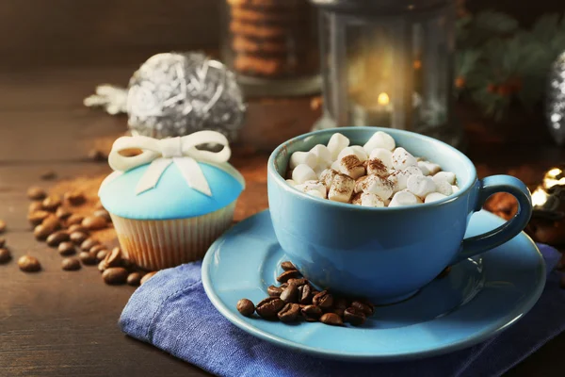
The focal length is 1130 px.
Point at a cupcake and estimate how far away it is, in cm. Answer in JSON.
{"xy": [169, 197], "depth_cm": 57.2}
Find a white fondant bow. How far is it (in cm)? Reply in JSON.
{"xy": [169, 156], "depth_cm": 59.8}
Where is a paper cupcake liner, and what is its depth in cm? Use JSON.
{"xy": [170, 237], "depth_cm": 57.7}
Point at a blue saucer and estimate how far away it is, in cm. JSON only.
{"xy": [392, 324], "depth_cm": 49.8}
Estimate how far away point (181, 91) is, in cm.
69.6
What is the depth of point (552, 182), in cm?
59.4
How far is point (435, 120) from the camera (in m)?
0.714
